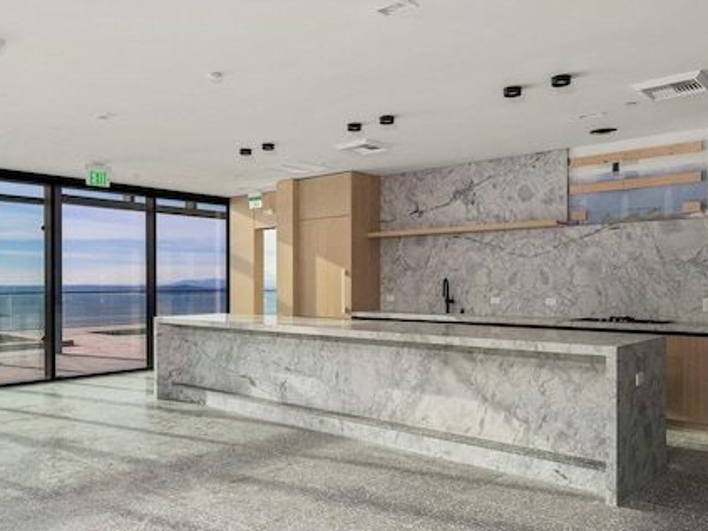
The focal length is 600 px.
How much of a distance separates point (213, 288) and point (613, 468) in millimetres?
7878

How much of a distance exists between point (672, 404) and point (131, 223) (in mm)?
7498

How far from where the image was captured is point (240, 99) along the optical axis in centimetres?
485

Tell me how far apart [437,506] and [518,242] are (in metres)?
4.18

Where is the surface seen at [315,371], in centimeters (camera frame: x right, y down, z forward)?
(-35, 96, 543)

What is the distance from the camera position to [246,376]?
6030mm

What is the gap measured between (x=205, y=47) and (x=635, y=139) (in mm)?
4577

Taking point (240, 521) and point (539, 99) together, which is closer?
point (240, 521)

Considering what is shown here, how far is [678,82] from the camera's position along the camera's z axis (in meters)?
4.47

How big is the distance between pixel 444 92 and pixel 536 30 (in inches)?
48.1

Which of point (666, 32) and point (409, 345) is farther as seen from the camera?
point (409, 345)

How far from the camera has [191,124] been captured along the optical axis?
561 centimetres

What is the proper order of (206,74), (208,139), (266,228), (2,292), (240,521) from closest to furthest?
1. (240,521)
2. (206,74)
3. (208,139)
4. (2,292)
5. (266,228)

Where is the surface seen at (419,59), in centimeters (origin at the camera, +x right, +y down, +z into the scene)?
(42, -135, 404)

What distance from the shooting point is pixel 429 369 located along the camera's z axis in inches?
184

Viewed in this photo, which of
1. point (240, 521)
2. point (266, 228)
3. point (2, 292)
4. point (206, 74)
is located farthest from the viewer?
point (266, 228)

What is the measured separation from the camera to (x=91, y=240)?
28.2 ft

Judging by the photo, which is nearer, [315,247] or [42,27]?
[42,27]

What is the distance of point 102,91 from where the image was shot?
4557 mm

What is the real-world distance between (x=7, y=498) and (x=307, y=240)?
534cm

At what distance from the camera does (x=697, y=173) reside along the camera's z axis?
5911 mm

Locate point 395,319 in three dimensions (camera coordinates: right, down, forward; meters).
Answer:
(0.50, 0.65, 7.30)

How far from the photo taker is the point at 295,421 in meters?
5.39
